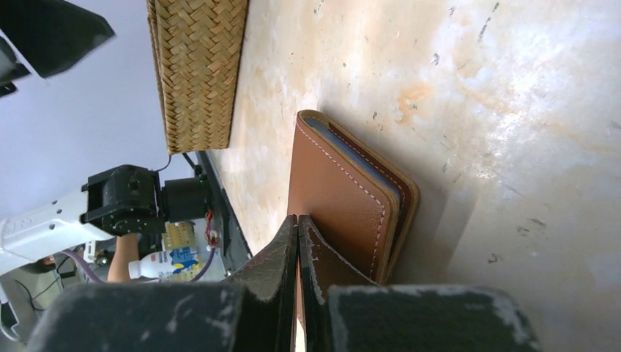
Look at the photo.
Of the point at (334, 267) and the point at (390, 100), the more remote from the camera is the point at (390, 100).
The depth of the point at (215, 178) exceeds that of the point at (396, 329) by 43 centimetres.
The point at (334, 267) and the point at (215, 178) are 40 centimetres apart.
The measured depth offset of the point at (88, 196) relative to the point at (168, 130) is 10 centimetres.
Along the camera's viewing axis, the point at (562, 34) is 6 centimetres out.
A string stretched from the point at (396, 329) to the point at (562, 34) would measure 7 centimetres.
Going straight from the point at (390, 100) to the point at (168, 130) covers 25 centimetres.
